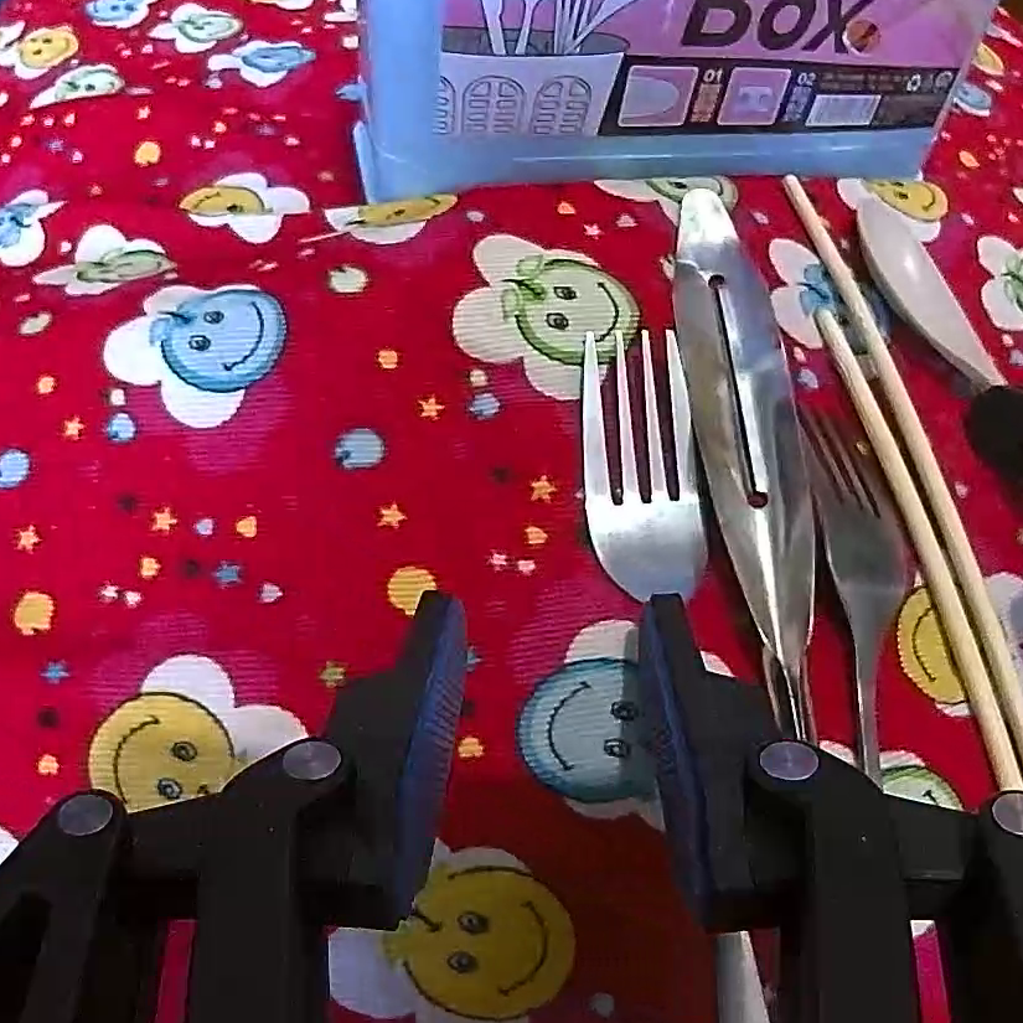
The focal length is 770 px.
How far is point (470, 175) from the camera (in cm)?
18.8
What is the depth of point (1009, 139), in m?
0.28
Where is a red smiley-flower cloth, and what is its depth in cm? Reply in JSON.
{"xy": [115, 443], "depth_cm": 13.4}
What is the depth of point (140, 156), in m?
0.21
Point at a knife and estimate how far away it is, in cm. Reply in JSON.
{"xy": [729, 336], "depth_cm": 16.4}
